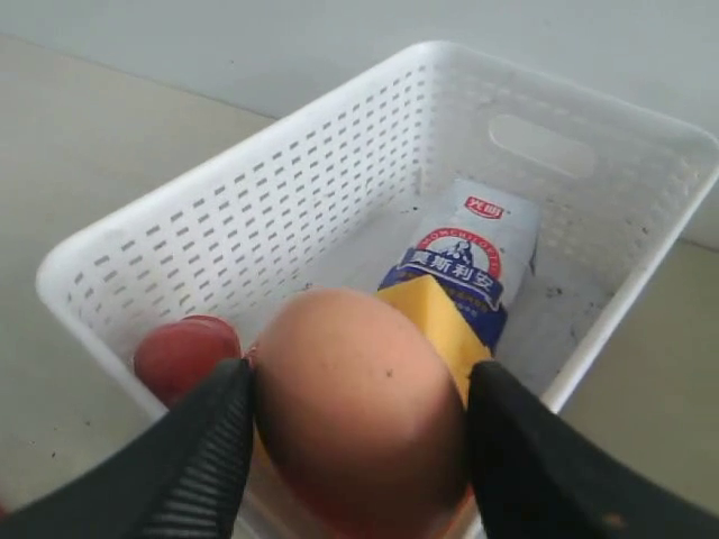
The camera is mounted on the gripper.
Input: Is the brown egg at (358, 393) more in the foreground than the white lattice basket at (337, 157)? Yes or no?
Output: Yes
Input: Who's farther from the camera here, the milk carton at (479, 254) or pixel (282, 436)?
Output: That would be the milk carton at (479, 254).
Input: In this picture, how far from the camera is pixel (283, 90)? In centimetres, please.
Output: Somewhere near 36.8 centimetres.
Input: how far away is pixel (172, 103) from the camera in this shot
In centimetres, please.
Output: Its depth is about 40.0 centimetres.
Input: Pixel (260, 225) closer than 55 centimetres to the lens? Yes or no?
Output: Yes
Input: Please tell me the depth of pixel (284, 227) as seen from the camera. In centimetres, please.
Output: It's about 25.1 centimetres away.
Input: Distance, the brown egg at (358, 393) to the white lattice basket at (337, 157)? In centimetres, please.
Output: I'd say 17.3 centimetres.
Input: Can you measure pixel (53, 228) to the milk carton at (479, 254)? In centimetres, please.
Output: 23.4 centimetres or so.
